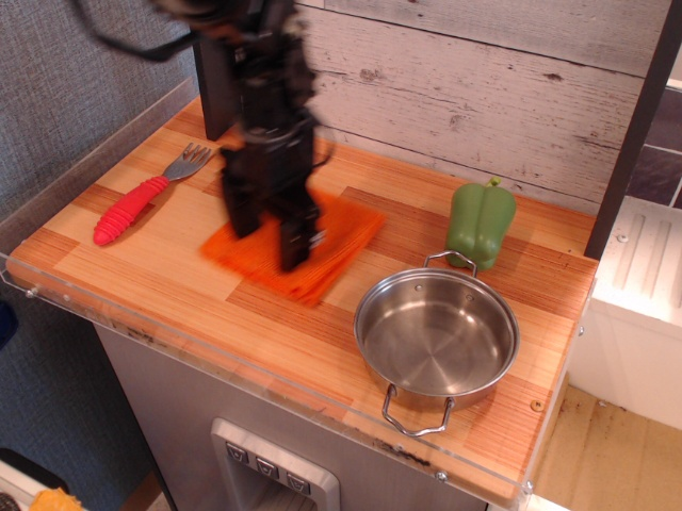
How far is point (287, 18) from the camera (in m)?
0.36
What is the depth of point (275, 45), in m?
0.36
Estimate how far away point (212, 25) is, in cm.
30.2
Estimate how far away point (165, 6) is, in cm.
31.9
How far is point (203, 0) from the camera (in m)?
0.29
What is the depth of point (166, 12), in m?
0.32
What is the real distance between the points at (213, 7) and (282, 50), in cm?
7.9
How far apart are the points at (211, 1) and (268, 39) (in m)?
0.06
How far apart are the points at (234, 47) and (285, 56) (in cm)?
2.9
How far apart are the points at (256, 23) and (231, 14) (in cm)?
4.1
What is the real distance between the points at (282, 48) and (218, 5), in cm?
7.7
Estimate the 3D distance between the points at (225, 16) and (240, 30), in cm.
2.9
